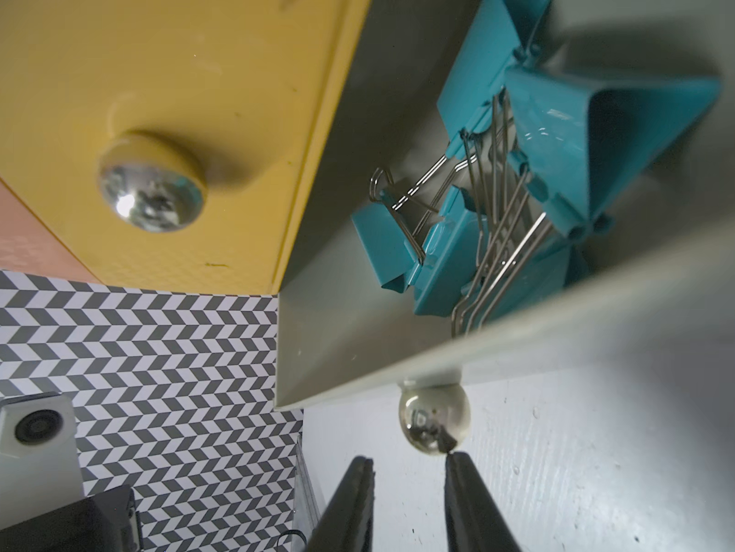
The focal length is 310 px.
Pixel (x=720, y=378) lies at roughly 7 centimeters from the camera.
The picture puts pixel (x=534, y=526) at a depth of 12 centimeters.
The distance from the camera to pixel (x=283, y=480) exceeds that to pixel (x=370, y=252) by 53 centimeters.
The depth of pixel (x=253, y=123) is 7 centimeters.
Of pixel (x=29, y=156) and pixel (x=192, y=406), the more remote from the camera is pixel (x=192, y=406).
